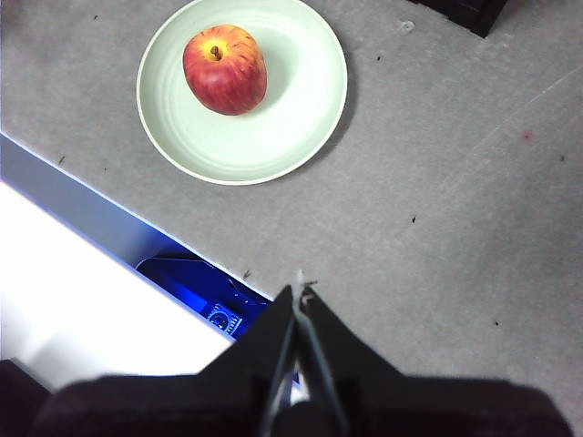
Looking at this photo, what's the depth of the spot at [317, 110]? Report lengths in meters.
0.394 meters, roughly.
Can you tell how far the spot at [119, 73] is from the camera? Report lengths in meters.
0.421 meters, roughly.
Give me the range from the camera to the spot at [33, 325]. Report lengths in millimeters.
Maybe 371 millimeters.
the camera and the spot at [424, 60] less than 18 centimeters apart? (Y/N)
N.
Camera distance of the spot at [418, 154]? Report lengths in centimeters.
It's roughly 38.9 centimeters from the lens.
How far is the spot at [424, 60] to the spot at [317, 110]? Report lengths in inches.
About 4.6 inches, straight-line.
